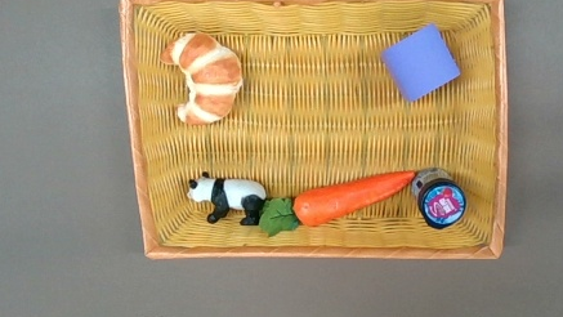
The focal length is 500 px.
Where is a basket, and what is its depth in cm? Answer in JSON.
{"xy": [321, 116], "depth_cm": 58.3}
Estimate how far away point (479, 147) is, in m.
0.553
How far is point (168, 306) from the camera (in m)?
0.619
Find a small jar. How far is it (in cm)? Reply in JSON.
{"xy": [441, 200], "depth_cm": 50.7}
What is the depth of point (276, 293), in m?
0.616
